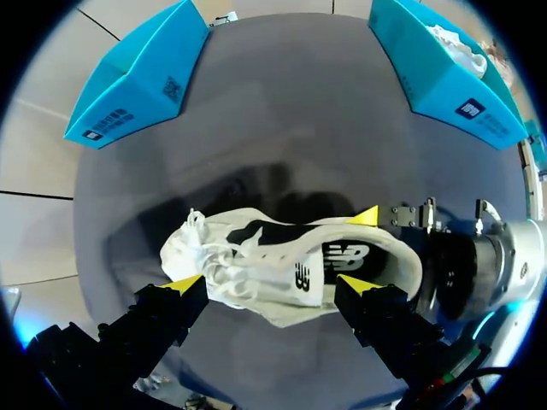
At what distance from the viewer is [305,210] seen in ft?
0.739

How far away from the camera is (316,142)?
0.226 meters

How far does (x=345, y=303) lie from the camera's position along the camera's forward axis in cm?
8.4

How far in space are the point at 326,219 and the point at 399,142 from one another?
0.545 feet

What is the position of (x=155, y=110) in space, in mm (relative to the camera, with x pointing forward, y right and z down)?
(233, -203, -172)

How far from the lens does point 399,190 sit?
20.3cm

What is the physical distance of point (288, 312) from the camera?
12.7 centimetres

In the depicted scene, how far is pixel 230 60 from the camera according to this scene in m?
0.257

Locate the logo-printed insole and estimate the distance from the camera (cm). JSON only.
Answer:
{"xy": [335, 260], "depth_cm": 17.9}

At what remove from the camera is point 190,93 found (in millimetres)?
267

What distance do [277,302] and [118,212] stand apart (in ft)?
1.237

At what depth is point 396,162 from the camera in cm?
20.5

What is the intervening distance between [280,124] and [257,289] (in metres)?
0.210

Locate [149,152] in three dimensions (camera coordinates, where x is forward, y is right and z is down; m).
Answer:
(0.275, -0.235, -0.108)

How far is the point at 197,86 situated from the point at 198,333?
453 millimetres

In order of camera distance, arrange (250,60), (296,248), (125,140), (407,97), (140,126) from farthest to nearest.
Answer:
1. (125,140)
2. (140,126)
3. (250,60)
4. (407,97)
5. (296,248)

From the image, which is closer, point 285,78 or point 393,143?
point 393,143

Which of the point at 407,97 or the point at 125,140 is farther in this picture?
the point at 125,140
